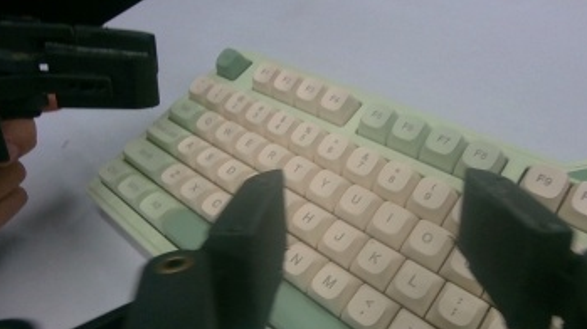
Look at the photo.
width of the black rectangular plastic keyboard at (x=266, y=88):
No black rectangular plastic keyboard in view
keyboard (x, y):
(x=328, y=156)
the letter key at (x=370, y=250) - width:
16 millimetres
